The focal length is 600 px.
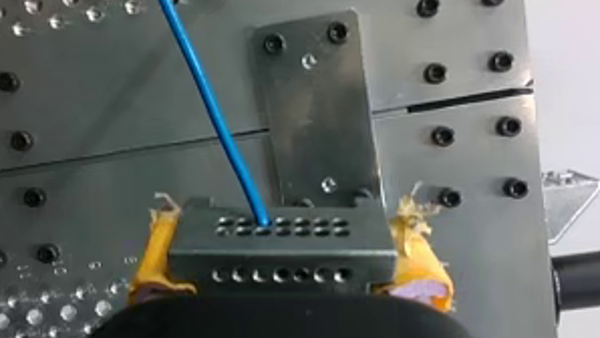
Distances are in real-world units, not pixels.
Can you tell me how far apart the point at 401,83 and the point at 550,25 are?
8.3 centimetres

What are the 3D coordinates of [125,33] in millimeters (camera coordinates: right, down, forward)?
(-87, -68, 303)

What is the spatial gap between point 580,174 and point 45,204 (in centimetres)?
28.3

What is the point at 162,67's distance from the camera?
30.3 cm

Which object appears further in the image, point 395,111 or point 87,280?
point 87,280

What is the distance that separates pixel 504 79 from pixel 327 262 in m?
0.21

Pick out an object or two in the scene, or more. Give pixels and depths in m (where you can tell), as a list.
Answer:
- blue cable (206, 91)
- connector (278, 238): 0.116 m

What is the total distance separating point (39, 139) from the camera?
1.028 feet

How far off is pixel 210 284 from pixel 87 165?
0.724 feet

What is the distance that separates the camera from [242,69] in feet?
0.98

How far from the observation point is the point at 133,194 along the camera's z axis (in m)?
0.31

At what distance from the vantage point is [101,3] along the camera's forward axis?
0.990 feet

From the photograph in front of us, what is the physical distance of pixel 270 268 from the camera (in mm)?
113

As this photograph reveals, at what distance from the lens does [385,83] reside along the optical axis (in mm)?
295

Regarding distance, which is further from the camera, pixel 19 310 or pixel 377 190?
pixel 19 310

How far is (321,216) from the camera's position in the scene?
0.409 ft

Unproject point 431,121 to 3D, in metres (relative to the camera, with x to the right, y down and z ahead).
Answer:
(0.064, -0.023, 0.296)

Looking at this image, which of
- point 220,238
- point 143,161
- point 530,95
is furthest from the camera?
point 143,161
